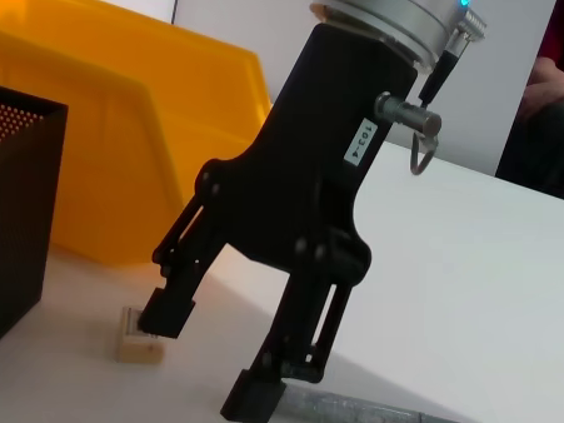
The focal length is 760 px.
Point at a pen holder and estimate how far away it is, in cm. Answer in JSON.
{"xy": [3, 269], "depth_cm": 34.8}
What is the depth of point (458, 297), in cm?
53.3
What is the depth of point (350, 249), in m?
0.289
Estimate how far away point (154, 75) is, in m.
0.541
